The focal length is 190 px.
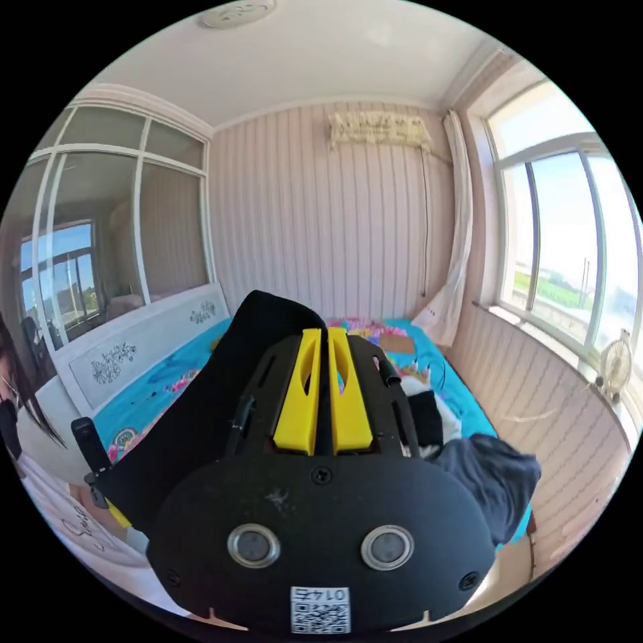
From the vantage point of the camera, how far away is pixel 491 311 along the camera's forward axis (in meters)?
1.28

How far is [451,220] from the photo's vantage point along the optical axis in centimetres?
155.6

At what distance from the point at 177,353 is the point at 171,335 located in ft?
0.62

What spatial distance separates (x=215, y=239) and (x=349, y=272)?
1636 millimetres

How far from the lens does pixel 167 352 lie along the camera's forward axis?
1.37 m

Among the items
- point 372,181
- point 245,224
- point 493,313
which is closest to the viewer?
point 493,313

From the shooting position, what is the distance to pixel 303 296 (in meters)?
2.10

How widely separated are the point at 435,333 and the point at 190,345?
261.0 cm

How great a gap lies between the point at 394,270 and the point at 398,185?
0.91 metres

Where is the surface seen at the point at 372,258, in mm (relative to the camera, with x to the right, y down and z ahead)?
(492, -742, 1854)

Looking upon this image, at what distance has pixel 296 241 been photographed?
185.0 centimetres

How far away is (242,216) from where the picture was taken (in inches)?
69.35

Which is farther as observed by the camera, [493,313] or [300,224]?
[300,224]

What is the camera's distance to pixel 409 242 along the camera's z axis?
173.1 centimetres

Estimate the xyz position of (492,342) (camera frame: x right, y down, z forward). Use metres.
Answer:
(1.514, 0.119, 1.297)

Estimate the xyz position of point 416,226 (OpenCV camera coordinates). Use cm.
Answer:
(95.3, -106.7, 164.7)

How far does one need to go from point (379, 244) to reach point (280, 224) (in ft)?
3.45

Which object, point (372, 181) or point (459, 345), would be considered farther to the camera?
point (459, 345)

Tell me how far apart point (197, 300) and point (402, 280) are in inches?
88.19

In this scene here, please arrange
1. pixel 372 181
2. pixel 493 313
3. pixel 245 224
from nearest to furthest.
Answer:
pixel 493 313 < pixel 372 181 < pixel 245 224

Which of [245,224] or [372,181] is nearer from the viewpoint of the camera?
[372,181]

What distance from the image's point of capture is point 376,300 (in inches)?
80.11

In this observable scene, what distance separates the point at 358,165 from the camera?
4.760 feet
